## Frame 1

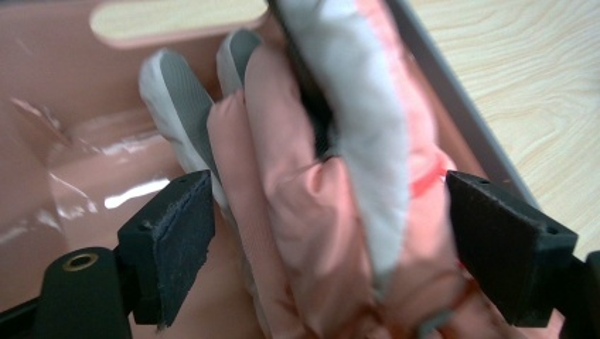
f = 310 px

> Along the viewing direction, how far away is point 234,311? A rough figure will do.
~7 inches.
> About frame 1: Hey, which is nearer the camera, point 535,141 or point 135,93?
Point 135,93.
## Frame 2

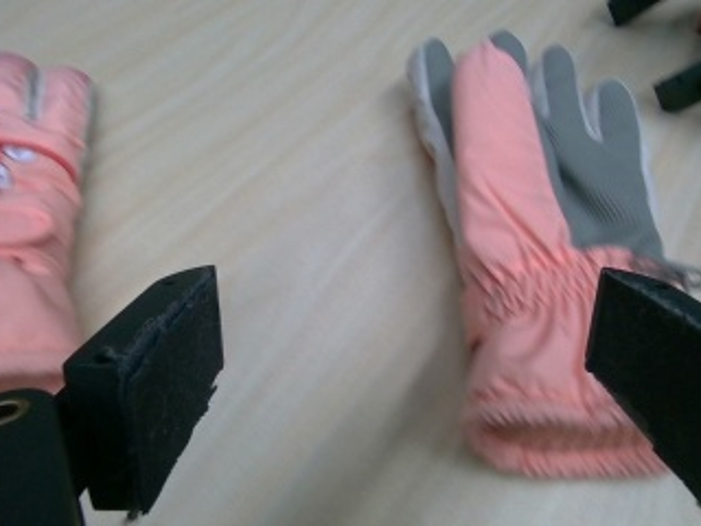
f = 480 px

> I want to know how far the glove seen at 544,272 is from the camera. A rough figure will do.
~6 inches.
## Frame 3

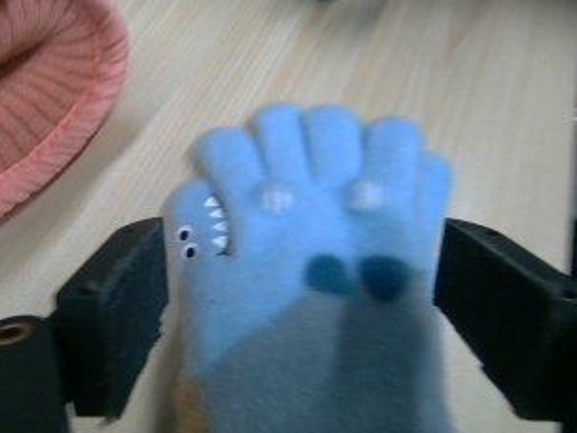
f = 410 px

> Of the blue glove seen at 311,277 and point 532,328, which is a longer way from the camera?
The blue glove seen at 311,277.
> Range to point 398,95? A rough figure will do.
~7 inches.
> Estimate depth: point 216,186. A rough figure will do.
~5 inches.
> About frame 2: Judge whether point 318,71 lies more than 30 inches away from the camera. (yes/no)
No.
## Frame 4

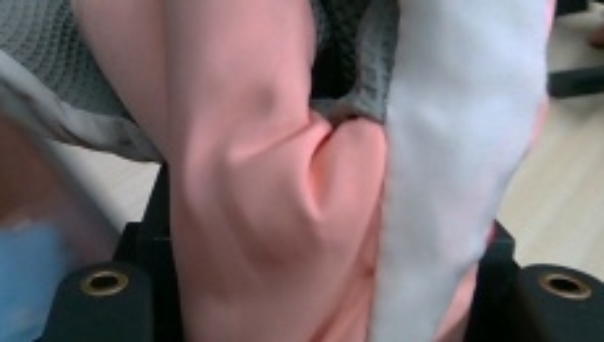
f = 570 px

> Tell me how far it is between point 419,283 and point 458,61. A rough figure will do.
~1 inch.
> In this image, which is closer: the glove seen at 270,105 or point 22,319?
The glove seen at 270,105.
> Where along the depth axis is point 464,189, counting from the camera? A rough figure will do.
~3 inches.
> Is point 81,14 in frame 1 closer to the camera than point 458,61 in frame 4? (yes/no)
No.
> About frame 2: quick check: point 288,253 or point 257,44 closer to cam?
Point 288,253.
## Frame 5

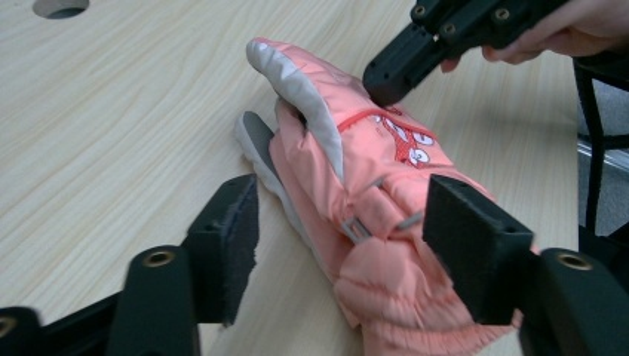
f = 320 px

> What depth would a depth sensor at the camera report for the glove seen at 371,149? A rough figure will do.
~7 inches.
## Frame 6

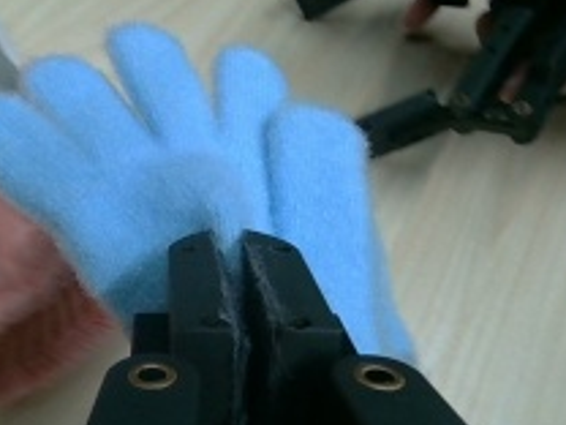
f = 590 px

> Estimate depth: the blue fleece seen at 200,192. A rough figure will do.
~5 inches.
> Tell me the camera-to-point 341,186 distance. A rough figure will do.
~6 inches.
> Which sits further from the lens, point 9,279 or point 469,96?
Point 469,96.
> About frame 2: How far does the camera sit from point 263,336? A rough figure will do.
~8 inches.
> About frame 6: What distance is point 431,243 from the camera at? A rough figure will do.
~11 inches.
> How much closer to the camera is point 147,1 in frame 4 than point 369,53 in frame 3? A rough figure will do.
4 inches.
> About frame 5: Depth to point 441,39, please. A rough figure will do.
~7 inches.
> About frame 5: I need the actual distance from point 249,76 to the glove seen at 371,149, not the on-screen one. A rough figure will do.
~7 inches.
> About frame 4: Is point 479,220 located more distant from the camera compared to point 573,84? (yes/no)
No.
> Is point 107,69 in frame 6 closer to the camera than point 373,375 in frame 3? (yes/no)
No.
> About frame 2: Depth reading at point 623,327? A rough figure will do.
~3 inches.
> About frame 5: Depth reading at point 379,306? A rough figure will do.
~6 inches.
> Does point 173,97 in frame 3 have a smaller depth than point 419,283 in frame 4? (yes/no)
No.
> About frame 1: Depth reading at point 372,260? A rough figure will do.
~3 inches.
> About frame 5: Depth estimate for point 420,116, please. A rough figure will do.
~12 inches.
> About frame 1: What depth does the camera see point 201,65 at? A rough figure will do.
~7 inches.
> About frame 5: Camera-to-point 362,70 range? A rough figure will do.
~13 inches.
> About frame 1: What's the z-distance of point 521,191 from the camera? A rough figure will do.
~5 inches.
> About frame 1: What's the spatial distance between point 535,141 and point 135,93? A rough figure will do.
~13 inches.
